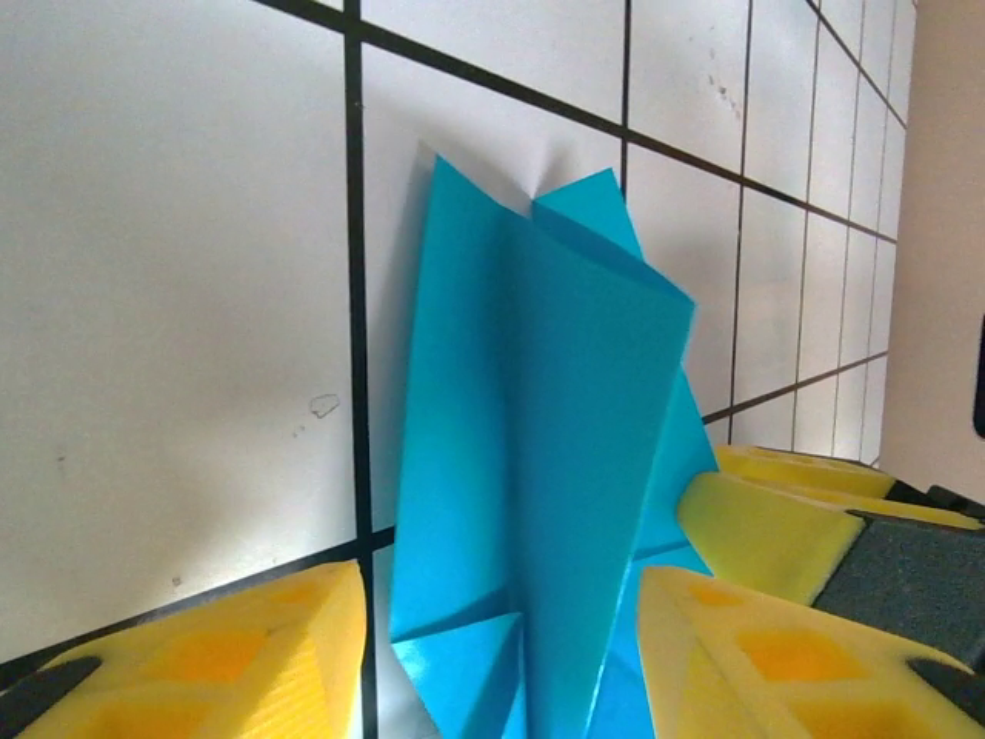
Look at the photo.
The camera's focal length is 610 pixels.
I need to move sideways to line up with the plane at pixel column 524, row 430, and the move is 6 mm to the right.
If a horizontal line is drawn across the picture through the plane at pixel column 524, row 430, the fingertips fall below it.
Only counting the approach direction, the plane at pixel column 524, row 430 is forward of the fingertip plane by 49 mm.
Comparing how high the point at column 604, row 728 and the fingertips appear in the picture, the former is lower.
